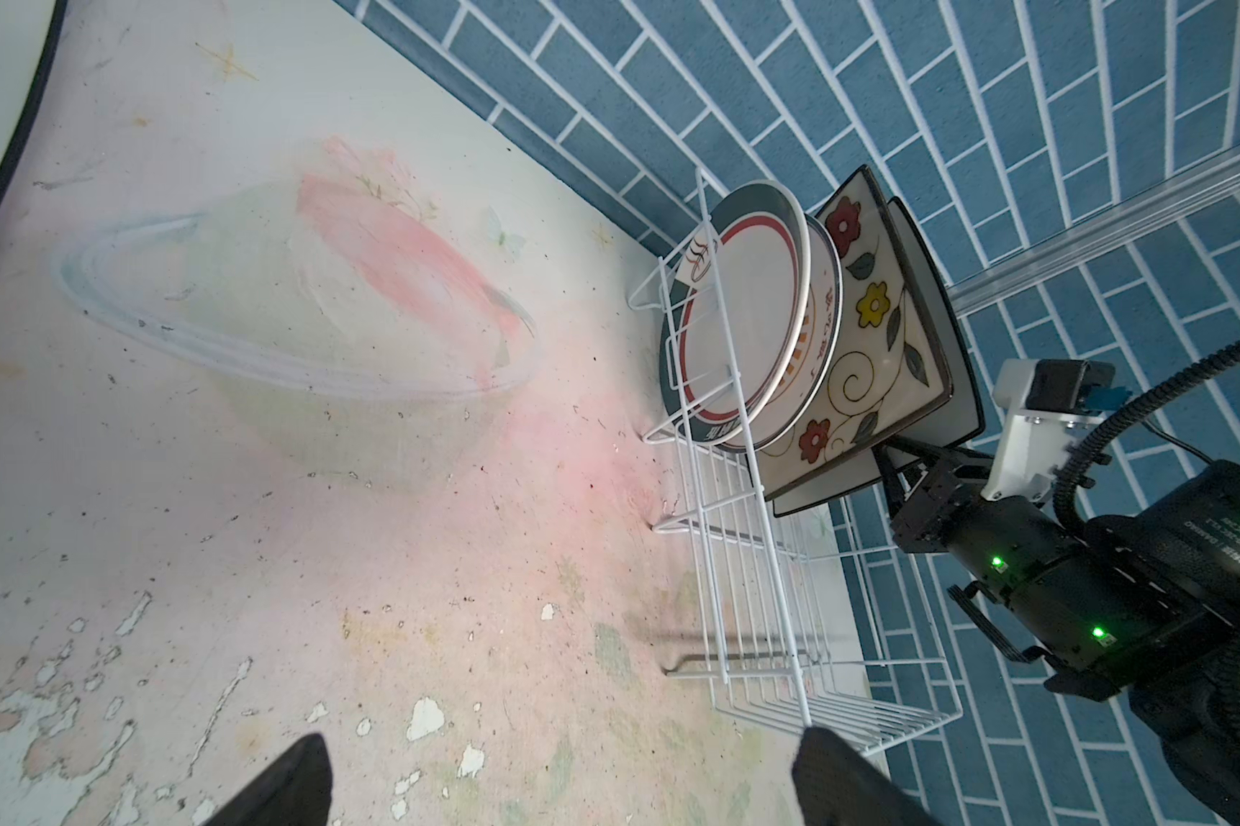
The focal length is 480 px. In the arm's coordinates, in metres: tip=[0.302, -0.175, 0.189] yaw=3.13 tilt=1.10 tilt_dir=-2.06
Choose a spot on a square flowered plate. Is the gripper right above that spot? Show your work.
Square flowered plate: at (862, 337)
Where the gripper would land: (297, 720)
Error right in the picture ≈ 0.311 m
Error up in the picture ≈ 0.254 m
Picture right, in the arm's axes = (cos(yaw), sin(yaw)) = (cos(3.13), sin(3.13)) = (-1.000, 0.012)
Picture up, in the arm's axes = (-sin(yaw), cos(yaw)) = (-0.012, -1.000)
Move = error right × picture right + error up × picture up = 0.311 × (-1.000, 0.012) + 0.254 × (-0.012, -1.000) = (-0.314, -0.250) m
Target = tip + move = (0.302, -0.175) + (-0.314, -0.250) = (-0.012, -0.425) m
Length of the move = √((-0.314)² + (-0.250)²) = 0.401 m
Lined up (within 0.02 m)? 0.401 ≥ 0.02, so no
